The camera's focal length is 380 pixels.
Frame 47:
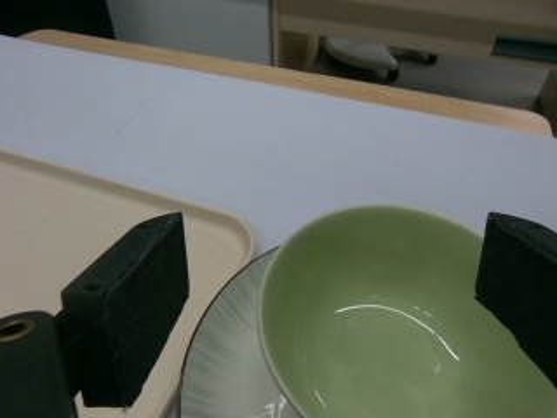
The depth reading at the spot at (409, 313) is 0.206 meters.
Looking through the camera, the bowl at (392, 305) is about 0.210 meters away.
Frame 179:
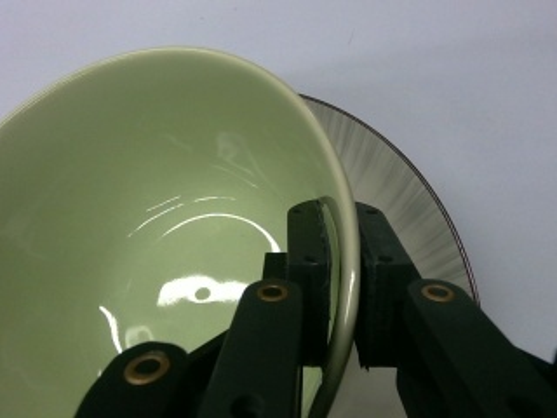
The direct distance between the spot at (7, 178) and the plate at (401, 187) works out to 0.112 meters.
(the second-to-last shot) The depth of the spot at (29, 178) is 0.323 meters.
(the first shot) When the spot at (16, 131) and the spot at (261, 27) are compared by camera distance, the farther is the spot at (261, 27).
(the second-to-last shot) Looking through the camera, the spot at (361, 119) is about 0.394 meters away.
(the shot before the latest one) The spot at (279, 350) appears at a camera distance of 0.163 meters.
